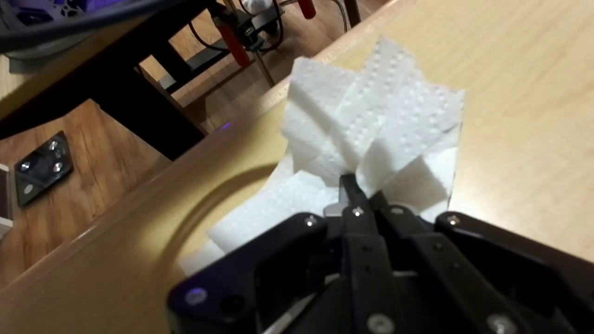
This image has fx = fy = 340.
(1) For this image, is the camera closer to the crumpled white paper towel seen at x=332, y=125 or not, when compared with pixel x=221, y=262? Answer yes or no.
Solution: No
(2) Is it the wooden table seen at x=524, y=116 or pixel x=571, y=268 that's closer to the camera?
Solution: Pixel x=571, y=268
(3) Estimate the camera's range to pixel x=416, y=130. Roughly is fine. Don't use digits.
Solution: One hundred fifty-five millimetres
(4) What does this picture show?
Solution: A black gripper holds a crumpled white paper towel over a light wooden tabletop, with a wood-look floor and some equipment in the background.
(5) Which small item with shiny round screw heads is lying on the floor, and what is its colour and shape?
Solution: A flat black plate or block
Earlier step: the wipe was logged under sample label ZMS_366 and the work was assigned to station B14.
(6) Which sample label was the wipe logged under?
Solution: ZMS_366
